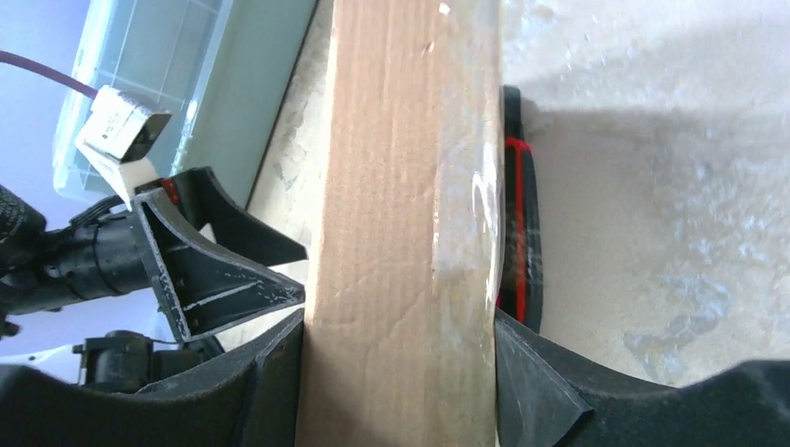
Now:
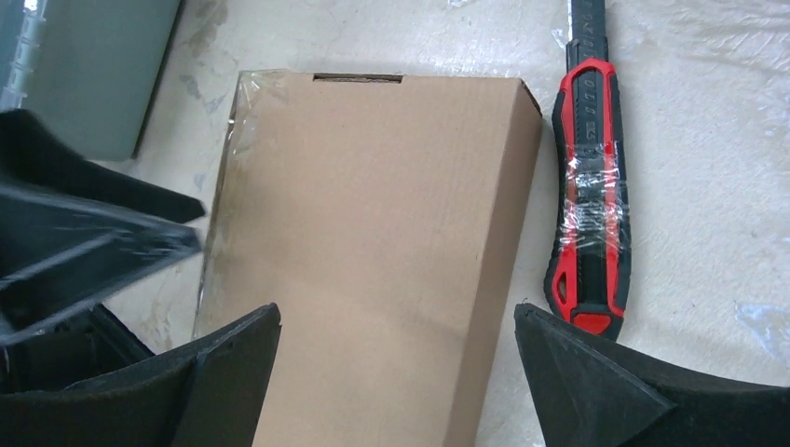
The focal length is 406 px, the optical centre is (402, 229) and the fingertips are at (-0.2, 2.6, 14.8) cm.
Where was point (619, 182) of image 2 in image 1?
[527, 231]
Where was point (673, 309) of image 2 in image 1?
[576, 337]
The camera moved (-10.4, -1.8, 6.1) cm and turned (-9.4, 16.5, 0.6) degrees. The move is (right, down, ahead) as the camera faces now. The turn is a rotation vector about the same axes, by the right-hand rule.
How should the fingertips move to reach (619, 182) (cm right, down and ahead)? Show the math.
In image 1: (527, 231)
Lens distortion: small
Corrected for the turn = (527, 231) rotated by (9.4, -16.5, -0.6) degrees = (407, 164)
Parallax in x = 407 − 619 = -212 px
Pixels from centre = 407 − 402 = 5 px
Depth = (focal length × move right − pixels from centre × move ahead) ÷ parallax = (406 × (-10.4) − 5 × 6.1) ÷ (-212) = (-4222.4 − 30.5) ÷ (-212) = -4252.9 ÷ (-212) = 20.1 cm
Right of the camera = (x − centre x) × depth ÷ focal length = (619 − 402) × 20.1 ÷ 406 = 10.7 cm
Down from the camera = (y − centre y) × depth ÷ focal length = (182 − 229) × 20.1 ÷ 406 = -2.3 cm
From the fingertips = (right, down, depth) − fingertips = (10.7, -2.3, 20.1) − (-0.2, 2.6, 14.8) = (10.9, -4.9, 5.3) cm
Between the fingers? no
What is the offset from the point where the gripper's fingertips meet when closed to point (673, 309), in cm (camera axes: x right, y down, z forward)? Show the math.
In image 1: (576, 337)
Lens distortion: small
Corrected for the turn = (576, 337) rotated by (9.4, -16.5, -0.6) degrees = (447, 261)
Parallax in x = 447 − 673 = -226 px
Pixels from centre = 447 − 402 = 45 px
Depth = (focal length × move right − pixels from centre × move ahead) ÷ parallax = (406 × (-10.4) − 45 × 6.1) ÷ (-226) = (-4222.4 − 274.5) ÷ (-226) = -4496.9 ÷ (-226) = 19.9 cm
Right of the camera = (x − centre x) × depth ÷ focal length = (673 − 402) × 19.9 ÷ 406 = 13.3 cm
Down from the camera = (y − centre y) × depth ÷ focal length = (309 − 229) × 19.9 ÷ 406 = 3.9 cm
From the fingertips = (right, down, depth) − fingertips = (13.3, 3.9, 19.9) − (-0.2, 2.6, 14.8) = (13.5, 1.3, 5.1) cm
Between the fingers? no
